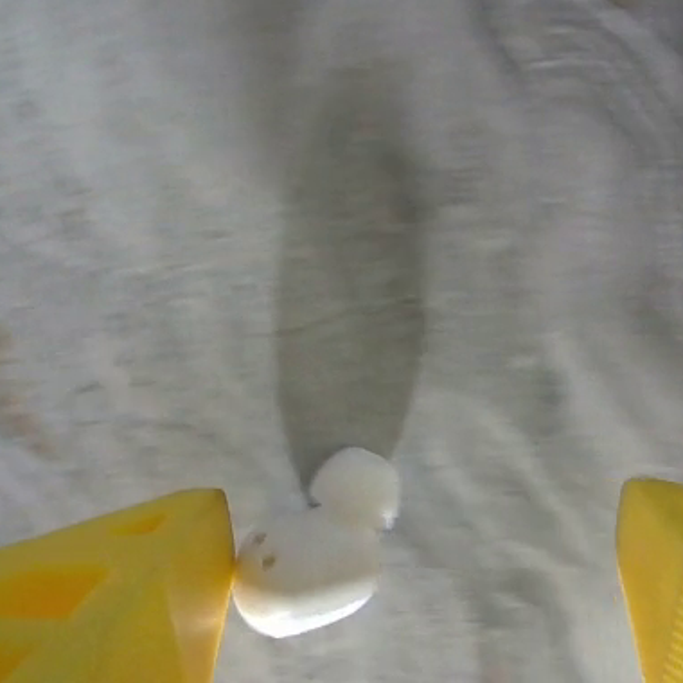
The gripper must shift which way to line up with the single earbud, left or right?
left

the depth at the single earbud, in meters? Round it.
0.10m

